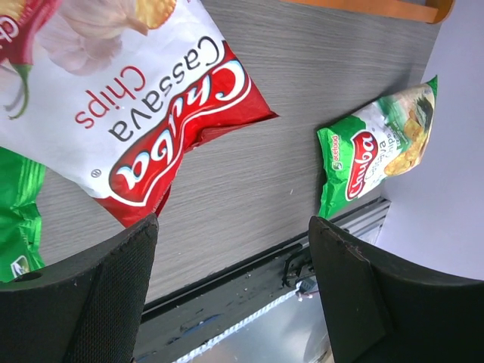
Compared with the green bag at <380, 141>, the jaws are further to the left in the image.
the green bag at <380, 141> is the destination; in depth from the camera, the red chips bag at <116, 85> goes farther
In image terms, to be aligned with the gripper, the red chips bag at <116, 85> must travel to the right.
